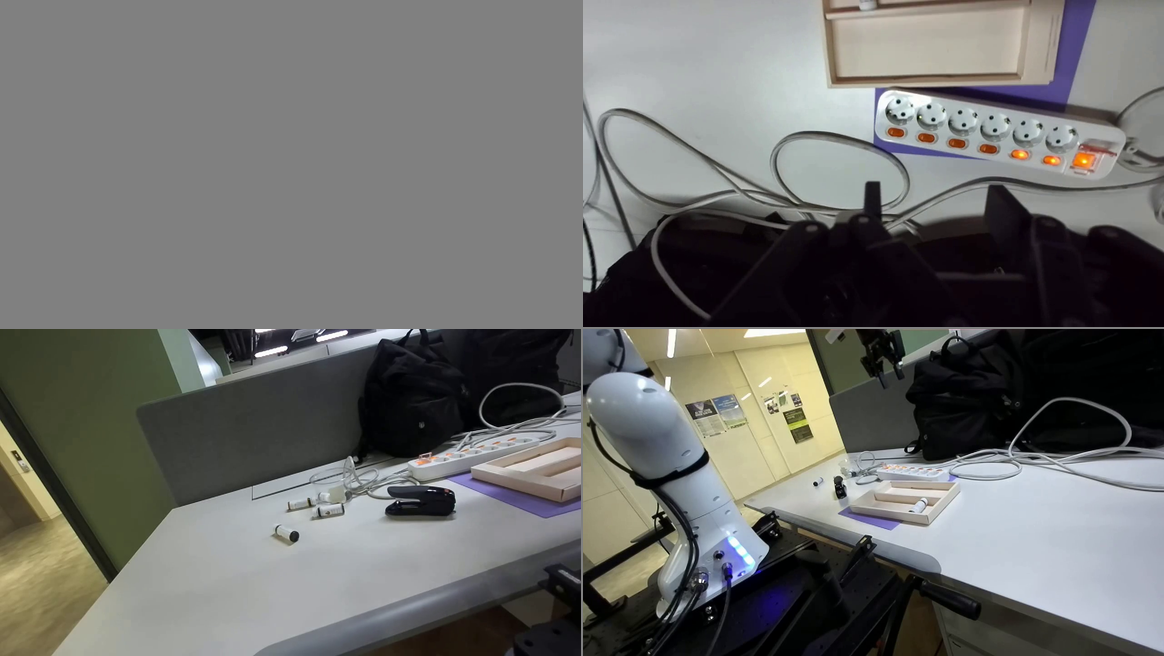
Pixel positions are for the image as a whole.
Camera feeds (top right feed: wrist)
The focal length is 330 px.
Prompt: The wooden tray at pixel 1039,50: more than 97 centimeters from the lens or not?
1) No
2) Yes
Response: 1) No

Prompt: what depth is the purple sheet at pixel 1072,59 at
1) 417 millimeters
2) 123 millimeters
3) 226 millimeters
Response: 1) 417 millimeters

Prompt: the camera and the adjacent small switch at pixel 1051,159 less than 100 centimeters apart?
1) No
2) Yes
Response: 2) Yes

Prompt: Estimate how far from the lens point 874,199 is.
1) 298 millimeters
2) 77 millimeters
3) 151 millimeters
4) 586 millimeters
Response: 3) 151 millimeters

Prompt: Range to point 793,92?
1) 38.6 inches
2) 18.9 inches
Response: 2) 18.9 inches

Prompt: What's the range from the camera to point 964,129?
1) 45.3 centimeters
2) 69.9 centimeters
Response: 1) 45.3 centimeters

